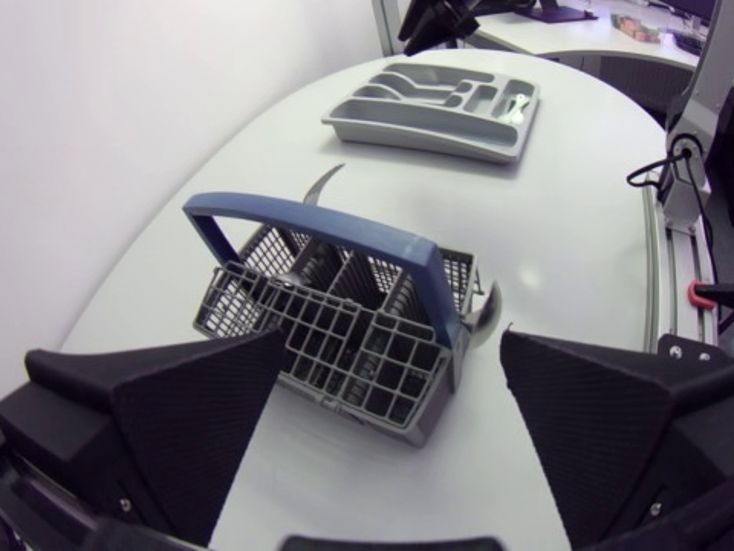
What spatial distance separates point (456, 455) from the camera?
0.284 m

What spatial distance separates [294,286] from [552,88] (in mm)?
712

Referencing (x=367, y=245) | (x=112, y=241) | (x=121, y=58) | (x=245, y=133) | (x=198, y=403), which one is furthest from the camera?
(x=245, y=133)

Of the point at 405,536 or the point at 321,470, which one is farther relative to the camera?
the point at 321,470

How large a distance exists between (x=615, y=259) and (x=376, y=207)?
33.9 centimetres

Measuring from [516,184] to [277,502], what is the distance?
1.666 feet

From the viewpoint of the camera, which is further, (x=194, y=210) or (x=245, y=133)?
(x=245, y=133)

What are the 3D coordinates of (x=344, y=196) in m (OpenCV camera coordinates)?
(-0.035, -0.122, 0.530)

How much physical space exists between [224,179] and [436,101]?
47.4 centimetres

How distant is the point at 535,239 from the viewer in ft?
1.308

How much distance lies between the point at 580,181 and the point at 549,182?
52mm

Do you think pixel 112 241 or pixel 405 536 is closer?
pixel 405 536

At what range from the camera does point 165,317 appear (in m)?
0.476

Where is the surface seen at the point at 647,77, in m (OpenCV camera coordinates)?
(1.687, -1.172, 1.314)

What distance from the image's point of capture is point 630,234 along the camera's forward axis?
36.1 cm

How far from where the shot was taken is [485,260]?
0.400 metres

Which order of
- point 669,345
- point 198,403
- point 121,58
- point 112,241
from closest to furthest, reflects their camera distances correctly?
point 198,403 < point 669,345 < point 121,58 < point 112,241

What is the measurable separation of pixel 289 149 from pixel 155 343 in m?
0.452

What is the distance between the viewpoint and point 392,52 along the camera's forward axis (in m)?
0.899

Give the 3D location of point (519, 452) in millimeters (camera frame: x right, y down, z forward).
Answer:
(136, 167, 269)

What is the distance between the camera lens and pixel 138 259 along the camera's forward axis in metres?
0.584

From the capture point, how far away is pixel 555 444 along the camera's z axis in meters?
0.066

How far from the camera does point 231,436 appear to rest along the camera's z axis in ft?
0.244
